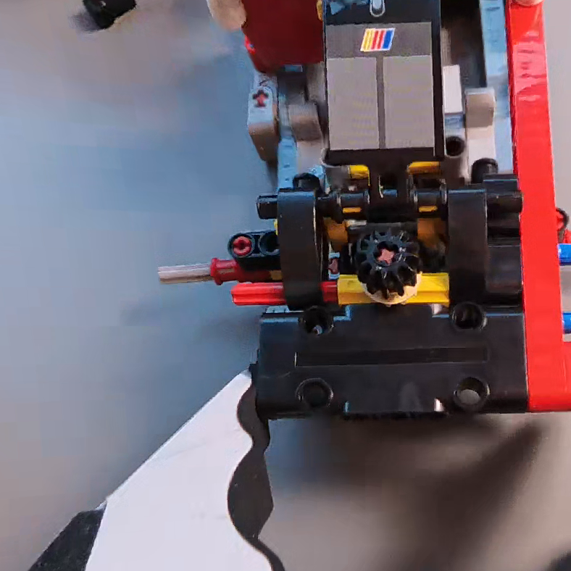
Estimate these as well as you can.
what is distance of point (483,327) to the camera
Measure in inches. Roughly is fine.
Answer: 5
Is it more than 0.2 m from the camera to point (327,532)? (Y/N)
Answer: N.
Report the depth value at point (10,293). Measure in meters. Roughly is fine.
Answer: 0.21
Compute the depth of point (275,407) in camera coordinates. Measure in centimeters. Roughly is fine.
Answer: 12
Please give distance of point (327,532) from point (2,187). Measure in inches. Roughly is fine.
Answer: 6
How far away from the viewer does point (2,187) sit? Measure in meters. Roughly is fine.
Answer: 0.23
